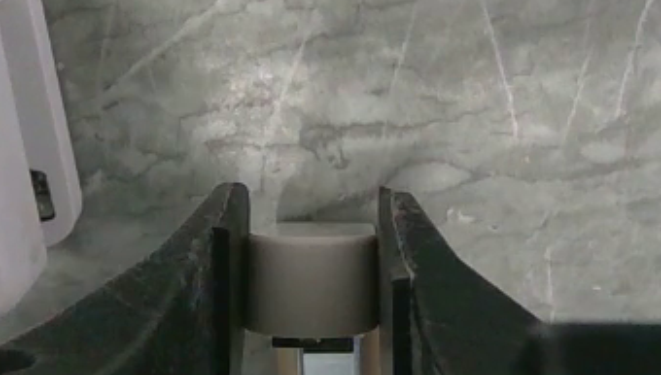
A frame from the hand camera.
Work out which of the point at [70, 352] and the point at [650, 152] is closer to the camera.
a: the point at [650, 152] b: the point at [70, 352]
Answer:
b: the point at [70, 352]
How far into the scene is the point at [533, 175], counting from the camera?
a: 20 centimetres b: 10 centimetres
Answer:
a: 20 centimetres
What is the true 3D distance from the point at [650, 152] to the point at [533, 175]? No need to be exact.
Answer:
3 centimetres
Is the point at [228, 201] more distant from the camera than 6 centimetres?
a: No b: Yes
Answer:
b: Yes
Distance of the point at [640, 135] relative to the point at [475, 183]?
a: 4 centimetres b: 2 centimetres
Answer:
a: 4 centimetres
